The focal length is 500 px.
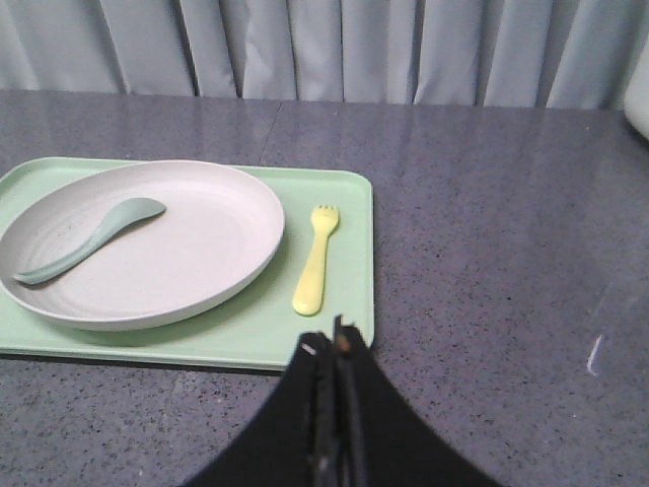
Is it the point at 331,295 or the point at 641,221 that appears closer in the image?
the point at 331,295

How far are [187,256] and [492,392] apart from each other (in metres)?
0.255

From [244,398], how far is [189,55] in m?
0.563

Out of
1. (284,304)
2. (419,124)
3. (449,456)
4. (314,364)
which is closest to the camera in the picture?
(449,456)

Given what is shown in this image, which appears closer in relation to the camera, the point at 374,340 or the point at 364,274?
the point at 374,340

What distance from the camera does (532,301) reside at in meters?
0.386

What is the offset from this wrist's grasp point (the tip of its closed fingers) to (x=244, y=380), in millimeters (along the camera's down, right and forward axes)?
(64, -52, 205)

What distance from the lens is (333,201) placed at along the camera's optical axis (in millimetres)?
499

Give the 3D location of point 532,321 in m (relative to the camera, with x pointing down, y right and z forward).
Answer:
(0.066, 0.155, 0.369)

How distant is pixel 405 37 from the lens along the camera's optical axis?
0.682 m

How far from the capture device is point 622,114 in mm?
704

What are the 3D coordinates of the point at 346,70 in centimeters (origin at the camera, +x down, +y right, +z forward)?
(-22.9, 3.6, 71.0)

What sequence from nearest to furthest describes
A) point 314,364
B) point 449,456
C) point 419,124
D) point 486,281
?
point 449,456 → point 314,364 → point 486,281 → point 419,124

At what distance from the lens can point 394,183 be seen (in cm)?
53.7

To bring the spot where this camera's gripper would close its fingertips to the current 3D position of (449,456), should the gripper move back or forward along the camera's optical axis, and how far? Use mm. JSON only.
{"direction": "back", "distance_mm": 49}

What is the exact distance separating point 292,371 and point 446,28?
0.662 meters

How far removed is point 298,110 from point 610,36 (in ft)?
1.375

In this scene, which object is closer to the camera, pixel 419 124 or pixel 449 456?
pixel 449 456

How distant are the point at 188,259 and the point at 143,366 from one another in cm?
10.8

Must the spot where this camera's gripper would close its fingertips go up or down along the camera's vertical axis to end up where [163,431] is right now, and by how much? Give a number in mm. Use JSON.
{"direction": "down", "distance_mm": 83}

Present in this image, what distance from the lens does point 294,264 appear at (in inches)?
16.37

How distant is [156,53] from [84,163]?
24.7 cm

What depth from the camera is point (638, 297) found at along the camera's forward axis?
1.287 ft

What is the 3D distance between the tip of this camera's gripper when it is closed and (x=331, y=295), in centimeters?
26.9

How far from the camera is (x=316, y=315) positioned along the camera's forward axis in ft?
1.209

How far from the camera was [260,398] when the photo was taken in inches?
12.22

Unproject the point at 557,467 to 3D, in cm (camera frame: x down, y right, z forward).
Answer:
(12.9, 13.0, 27.7)
